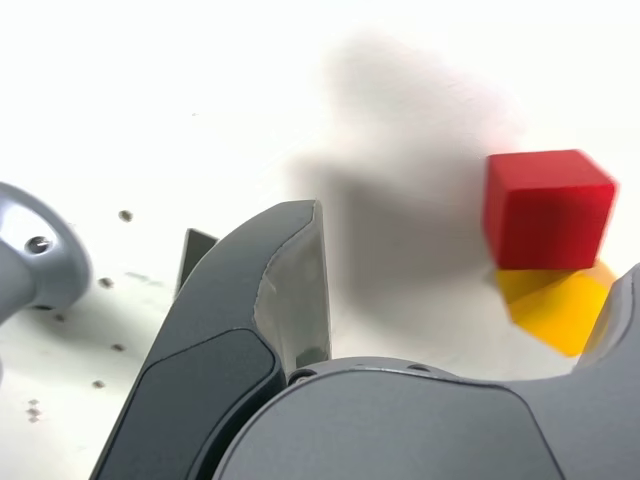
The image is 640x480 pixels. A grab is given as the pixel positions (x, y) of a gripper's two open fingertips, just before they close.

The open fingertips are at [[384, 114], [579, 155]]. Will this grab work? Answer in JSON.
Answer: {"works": false, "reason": "finger_hits_object"}

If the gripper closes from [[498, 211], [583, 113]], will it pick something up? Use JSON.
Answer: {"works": false, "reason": "finger_hits_object"}

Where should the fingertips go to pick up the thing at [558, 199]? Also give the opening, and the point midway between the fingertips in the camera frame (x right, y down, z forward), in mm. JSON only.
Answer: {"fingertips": [[466, 241], [608, 142]], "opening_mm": 73, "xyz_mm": [101, -21, 184]}

